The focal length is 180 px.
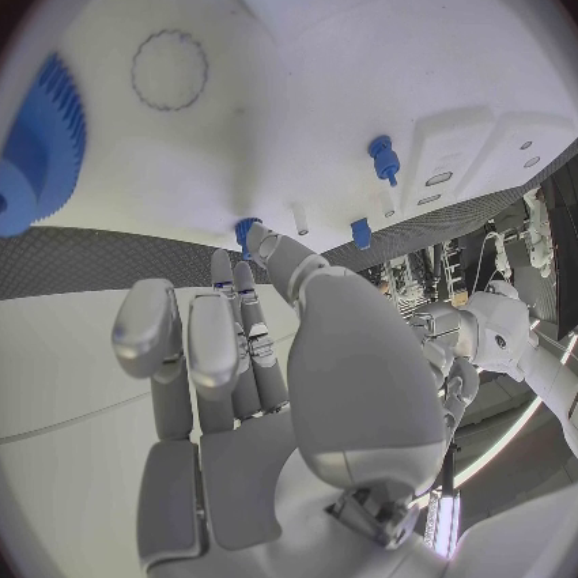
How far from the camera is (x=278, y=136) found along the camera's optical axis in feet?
0.24

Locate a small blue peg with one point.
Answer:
(246, 230)

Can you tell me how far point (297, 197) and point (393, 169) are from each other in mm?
66

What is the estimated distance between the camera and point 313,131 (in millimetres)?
74

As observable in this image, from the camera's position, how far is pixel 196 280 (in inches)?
10.04

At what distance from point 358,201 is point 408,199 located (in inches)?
1.94

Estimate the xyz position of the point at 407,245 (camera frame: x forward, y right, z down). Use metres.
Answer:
(0.391, 0.288, -0.089)

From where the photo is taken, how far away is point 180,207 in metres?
0.10

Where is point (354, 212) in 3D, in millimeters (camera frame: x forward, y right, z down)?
(170, 64, -61)

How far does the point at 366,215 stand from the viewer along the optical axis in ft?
0.59

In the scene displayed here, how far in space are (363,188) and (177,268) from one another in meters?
0.20

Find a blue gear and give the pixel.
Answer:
(36, 146)

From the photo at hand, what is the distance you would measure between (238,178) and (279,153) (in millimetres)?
25

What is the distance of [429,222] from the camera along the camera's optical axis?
0.25 m

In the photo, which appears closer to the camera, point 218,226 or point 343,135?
point 343,135

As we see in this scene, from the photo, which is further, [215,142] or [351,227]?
[351,227]

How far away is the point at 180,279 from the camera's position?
0.741 ft

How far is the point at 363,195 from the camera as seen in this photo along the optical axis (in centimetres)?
13.9

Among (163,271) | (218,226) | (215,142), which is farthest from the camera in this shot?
(163,271)
